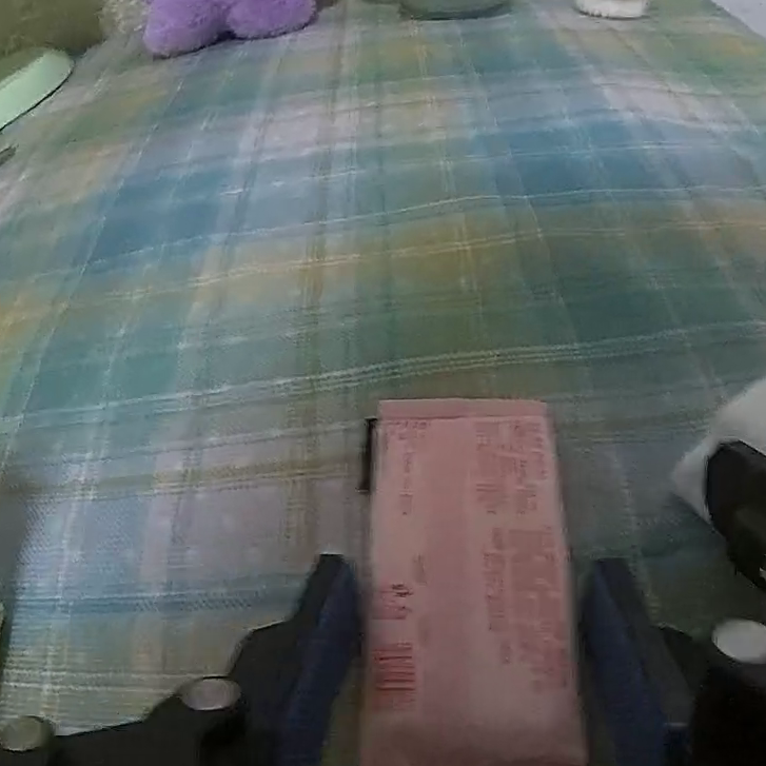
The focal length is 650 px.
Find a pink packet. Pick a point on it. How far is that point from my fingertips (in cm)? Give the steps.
Where the fingertips would meet: pixel (461, 575), depth ≈ 13.1 cm
Pink packet: pixel (470, 693), depth ≈ 10.6 cm
Ahead = object depth − fingertip depth = 10.6 − 13.1 = -2.5 cm
Right of the fingertips ≈ 0.2 cm
Down from the fingertips ≈ 1.6 cm
Straight-line distance = √(ahead² + right² + down²) = √((-2.5)² + 0.2² + 1.6²) = 3.0 cm
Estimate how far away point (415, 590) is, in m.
0.118
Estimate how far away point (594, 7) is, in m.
0.364
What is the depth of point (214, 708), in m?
0.072
